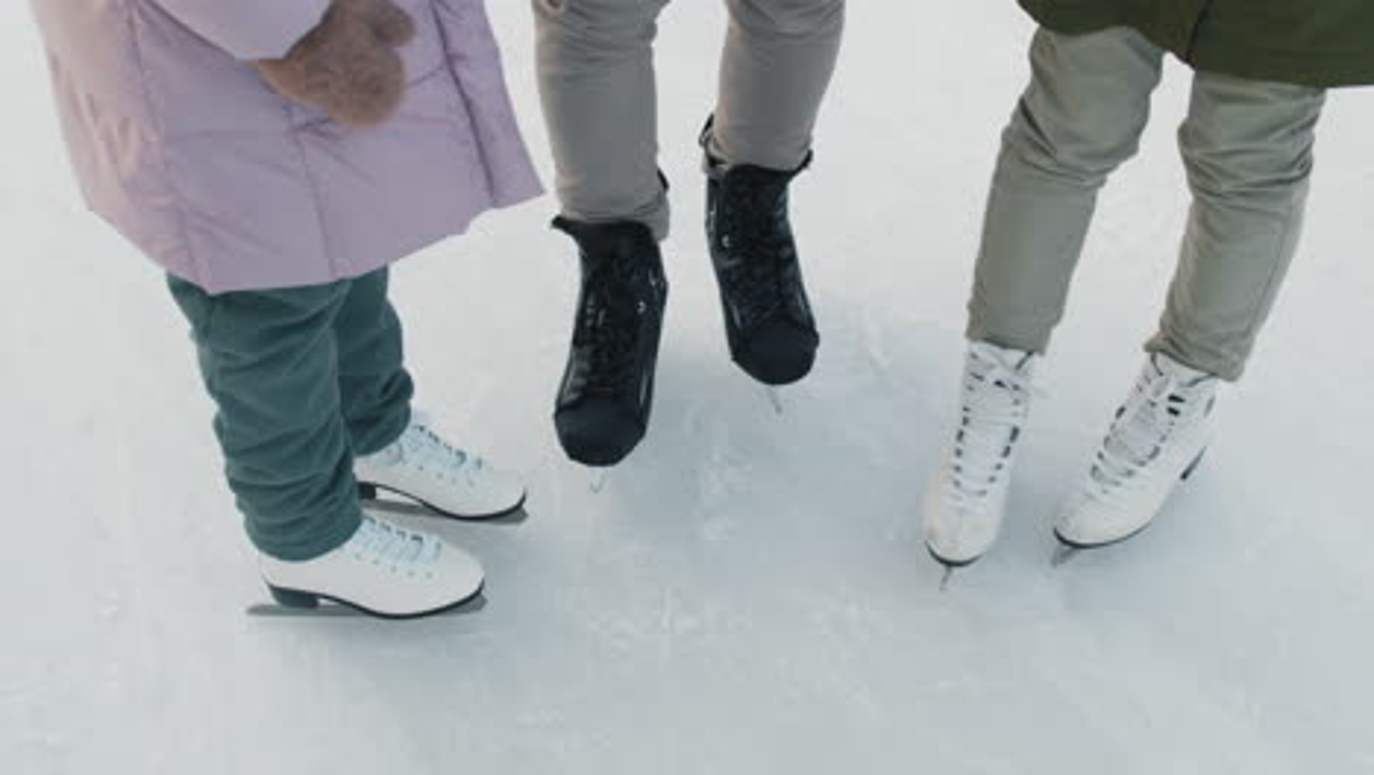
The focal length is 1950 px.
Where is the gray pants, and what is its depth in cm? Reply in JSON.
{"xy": [1105, 136], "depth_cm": 190.8}
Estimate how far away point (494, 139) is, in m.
1.765
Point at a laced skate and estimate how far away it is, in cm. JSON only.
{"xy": [758, 271], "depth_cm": 223.8}
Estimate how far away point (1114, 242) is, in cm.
252.1
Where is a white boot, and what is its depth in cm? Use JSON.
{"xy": [380, 573], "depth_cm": 199.2}
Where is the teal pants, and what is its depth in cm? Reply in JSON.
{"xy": [300, 400], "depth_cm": 180.9}
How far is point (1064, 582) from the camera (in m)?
2.085
